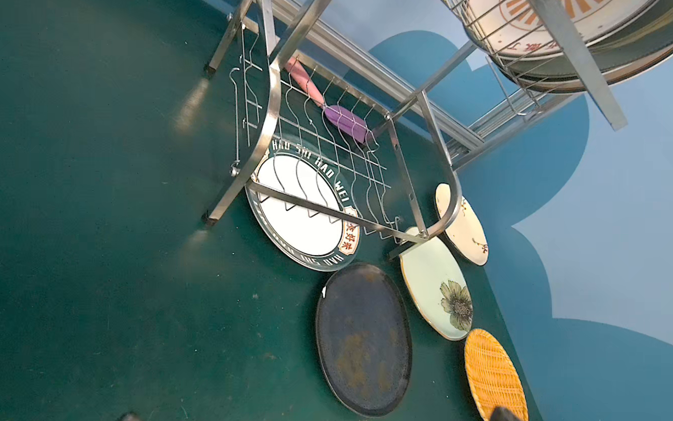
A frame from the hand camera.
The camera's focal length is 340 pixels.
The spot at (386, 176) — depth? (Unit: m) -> 0.676
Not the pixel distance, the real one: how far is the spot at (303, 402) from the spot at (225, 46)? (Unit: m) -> 0.414
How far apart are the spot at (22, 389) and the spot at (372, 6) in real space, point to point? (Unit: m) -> 0.671
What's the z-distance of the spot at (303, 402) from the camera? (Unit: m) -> 0.344
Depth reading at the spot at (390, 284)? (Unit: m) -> 0.511
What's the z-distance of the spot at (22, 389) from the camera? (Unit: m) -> 0.210
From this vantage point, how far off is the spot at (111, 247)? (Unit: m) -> 0.288
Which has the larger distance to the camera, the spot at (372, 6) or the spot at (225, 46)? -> spot at (372, 6)
